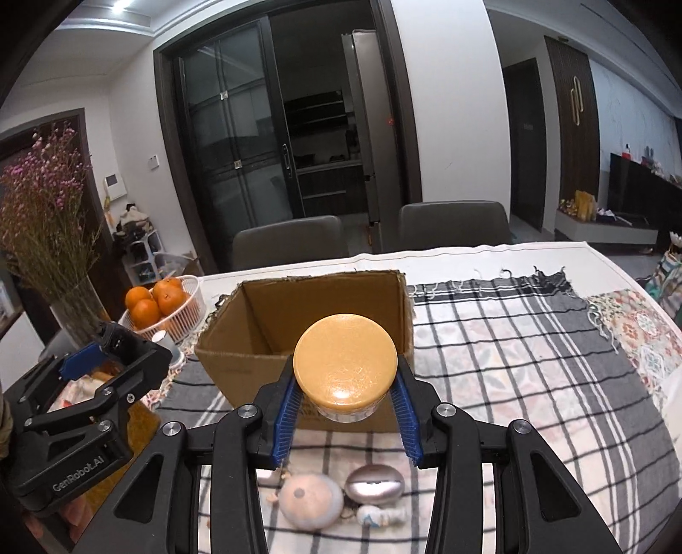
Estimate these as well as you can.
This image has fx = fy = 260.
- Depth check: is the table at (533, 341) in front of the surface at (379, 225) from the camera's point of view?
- Yes
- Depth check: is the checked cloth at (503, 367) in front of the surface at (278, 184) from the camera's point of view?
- Yes
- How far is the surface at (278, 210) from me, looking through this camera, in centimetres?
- About 161.3 centimetres
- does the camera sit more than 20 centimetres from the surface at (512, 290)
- Yes
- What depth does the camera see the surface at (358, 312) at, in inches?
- About 14.3 inches
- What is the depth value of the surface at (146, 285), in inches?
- About 62.3 inches
